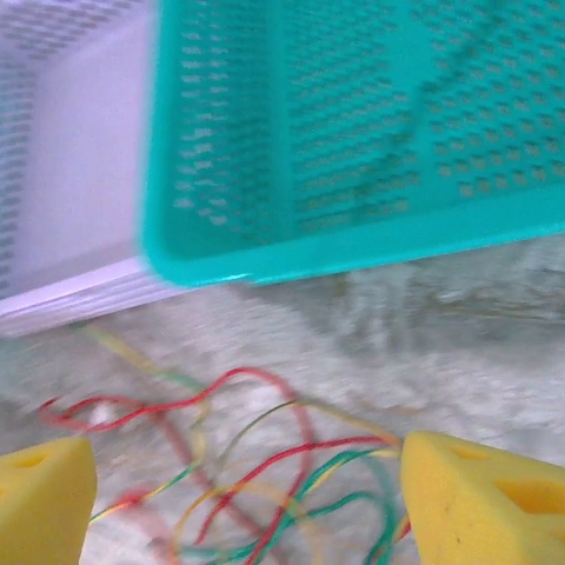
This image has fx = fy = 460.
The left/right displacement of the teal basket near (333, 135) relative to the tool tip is 6 cm right.
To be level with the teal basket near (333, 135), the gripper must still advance 26 cm.
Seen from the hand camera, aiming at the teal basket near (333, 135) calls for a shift up.
